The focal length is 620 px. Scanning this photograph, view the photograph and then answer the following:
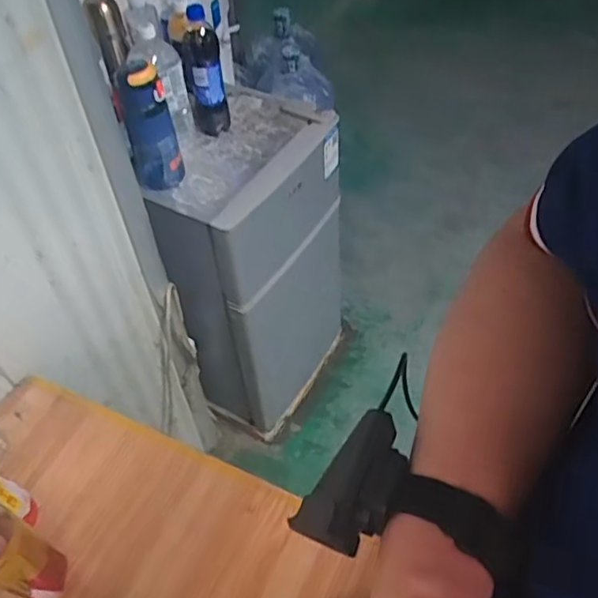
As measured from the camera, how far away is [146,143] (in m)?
1.04

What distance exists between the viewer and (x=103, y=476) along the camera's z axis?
0.70 metres

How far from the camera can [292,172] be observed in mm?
1141

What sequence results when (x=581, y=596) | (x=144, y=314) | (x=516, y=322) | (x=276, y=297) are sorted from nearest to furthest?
(x=581, y=596) → (x=516, y=322) → (x=144, y=314) → (x=276, y=297)

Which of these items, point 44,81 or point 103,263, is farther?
point 103,263

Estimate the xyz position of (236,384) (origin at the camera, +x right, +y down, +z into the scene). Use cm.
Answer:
(-14.6, 20.0, 145.0)

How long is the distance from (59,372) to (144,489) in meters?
0.28

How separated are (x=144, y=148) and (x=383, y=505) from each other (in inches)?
34.05

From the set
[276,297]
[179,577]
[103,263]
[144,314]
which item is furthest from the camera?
[276,297]

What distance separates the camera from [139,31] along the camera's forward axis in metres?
1.05

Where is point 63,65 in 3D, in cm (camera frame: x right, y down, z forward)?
(-27.0, -26.8, 71.4)

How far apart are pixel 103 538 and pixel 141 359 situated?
0.42 m

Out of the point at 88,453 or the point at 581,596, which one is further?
the point at 88,453

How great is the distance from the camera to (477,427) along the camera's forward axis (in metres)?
0.33

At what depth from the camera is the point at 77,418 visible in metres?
0.81

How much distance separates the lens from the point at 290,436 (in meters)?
1.51

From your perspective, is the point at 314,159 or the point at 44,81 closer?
the point at 44,81

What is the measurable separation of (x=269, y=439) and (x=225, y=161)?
69.6 cm

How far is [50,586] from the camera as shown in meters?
0.64

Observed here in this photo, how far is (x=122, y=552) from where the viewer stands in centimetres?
67.0

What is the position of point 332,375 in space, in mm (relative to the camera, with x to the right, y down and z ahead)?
(88, 199, 1609)

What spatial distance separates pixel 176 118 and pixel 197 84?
7.1 centimetres

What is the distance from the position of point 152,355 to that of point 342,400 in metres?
0.64
